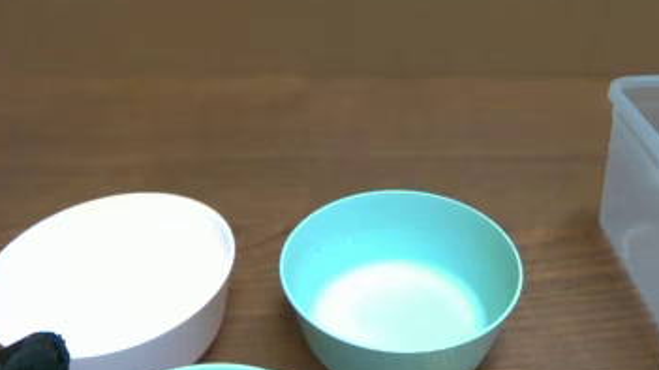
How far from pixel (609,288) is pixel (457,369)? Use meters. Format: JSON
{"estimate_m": 0.130}
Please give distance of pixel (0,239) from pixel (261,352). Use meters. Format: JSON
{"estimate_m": 0.203}
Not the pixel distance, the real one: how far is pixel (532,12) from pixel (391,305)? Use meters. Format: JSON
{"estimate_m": 0.360}
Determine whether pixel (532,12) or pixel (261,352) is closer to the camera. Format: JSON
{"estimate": "pixel (261,352)"}
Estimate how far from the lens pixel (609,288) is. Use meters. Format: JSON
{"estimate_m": 0.347}
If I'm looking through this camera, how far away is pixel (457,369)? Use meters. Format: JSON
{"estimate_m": 0.275}
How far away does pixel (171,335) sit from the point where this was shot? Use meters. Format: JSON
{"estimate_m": 0.273}
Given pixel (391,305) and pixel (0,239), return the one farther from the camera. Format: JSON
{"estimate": "pixel (0,239)"}
